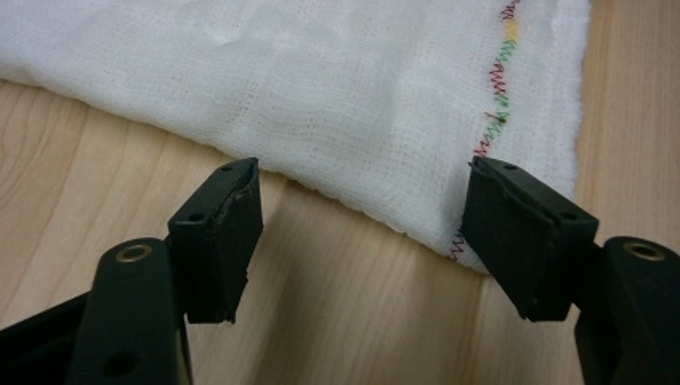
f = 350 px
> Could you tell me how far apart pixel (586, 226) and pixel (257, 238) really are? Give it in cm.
about 7.6 cm
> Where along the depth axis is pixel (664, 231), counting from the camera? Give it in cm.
about 10.6 cm
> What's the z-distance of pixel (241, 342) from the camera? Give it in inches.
about 3.7 in
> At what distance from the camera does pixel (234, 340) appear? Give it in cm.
about 9.5 cm
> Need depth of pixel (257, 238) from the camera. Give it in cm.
about 9.7 cm
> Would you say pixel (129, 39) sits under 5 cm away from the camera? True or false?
false
